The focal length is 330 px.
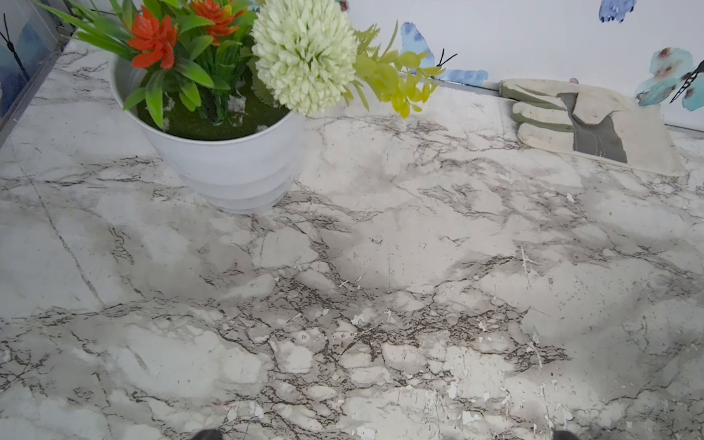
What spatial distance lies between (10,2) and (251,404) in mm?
484

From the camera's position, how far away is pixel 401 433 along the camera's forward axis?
251mm

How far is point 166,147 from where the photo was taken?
0.765 feet

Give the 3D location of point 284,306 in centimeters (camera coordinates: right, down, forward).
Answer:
(-5.8, 7.3, 29.3)

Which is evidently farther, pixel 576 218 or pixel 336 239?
pixel 576 218

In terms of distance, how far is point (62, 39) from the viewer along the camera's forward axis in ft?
1.52

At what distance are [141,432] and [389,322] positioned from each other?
0.662 ft

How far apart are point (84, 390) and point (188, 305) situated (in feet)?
0.28

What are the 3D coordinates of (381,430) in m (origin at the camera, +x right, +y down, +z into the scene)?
(0.024, 0.159, 0.251)

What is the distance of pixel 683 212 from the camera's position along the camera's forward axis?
0.38 meters

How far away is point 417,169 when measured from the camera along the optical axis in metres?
0.38

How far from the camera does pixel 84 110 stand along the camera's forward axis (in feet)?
1.24

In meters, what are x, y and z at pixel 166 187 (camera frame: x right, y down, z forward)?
(-0.175, -0.027, 0.341)

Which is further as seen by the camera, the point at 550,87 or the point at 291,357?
the point at 550,87

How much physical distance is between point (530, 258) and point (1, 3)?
2.013 ft

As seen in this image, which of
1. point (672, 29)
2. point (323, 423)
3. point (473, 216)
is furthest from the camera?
point (672, 29)

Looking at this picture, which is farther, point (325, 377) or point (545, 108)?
point (545, 108)

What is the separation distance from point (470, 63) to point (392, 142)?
174mm

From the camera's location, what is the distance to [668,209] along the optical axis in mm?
384

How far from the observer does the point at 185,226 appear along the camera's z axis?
322 millimetres

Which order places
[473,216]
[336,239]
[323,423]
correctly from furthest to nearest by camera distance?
[473,216] → [336,239] → [323,423]

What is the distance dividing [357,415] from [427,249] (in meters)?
0.16

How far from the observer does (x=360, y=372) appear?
0.889ft
